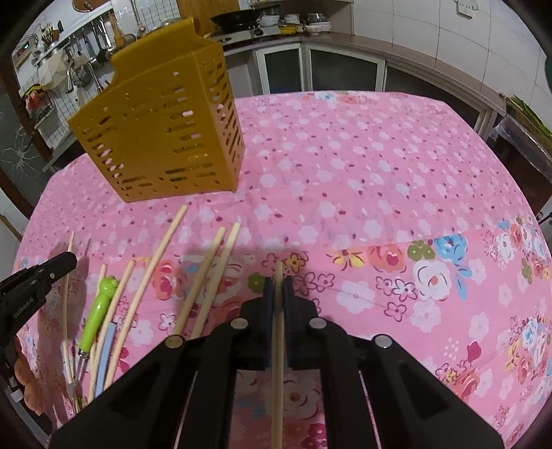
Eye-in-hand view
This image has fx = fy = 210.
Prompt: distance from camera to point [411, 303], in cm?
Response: Somewhere near 12.2 centimeters.

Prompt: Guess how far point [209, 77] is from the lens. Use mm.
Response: About 123 millimeters.

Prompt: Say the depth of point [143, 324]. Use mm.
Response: About 133 millimeters.

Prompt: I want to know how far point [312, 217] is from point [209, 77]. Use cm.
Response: ~13.8 centimeters

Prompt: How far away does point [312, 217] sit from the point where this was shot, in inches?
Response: 6.7 inches from the camera.

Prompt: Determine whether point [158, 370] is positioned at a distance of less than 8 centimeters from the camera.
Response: Yep.

